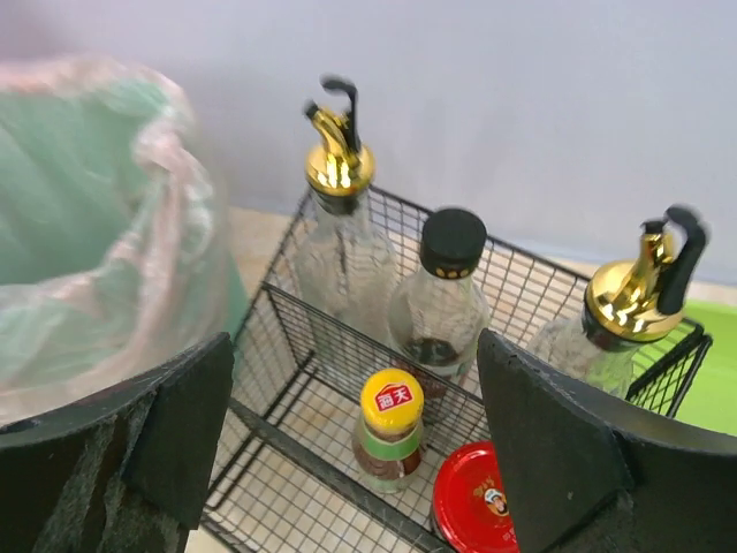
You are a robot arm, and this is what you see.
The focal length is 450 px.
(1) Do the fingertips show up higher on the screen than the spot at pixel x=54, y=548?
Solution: Yep
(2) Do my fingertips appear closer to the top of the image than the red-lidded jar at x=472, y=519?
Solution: Yep
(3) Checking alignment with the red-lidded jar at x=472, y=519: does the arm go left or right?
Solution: right
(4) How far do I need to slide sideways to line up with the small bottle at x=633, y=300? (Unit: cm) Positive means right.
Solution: 10.5
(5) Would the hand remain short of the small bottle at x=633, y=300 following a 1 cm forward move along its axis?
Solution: Yep
